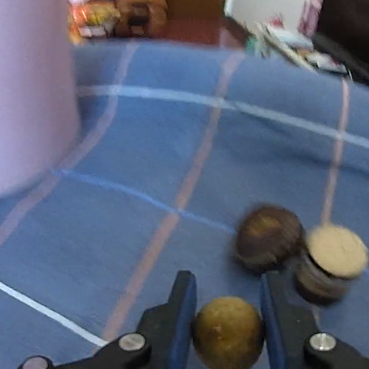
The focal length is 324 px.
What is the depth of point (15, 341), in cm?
11.3
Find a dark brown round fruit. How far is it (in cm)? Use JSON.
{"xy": [269, 236], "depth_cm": 16.0}
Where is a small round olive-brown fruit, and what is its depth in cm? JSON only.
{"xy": [227, 334], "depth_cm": 9.5}
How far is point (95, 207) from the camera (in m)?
0.181
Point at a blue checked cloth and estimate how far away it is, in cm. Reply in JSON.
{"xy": [25, 262], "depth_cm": 14.4}
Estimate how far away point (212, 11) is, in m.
3.636
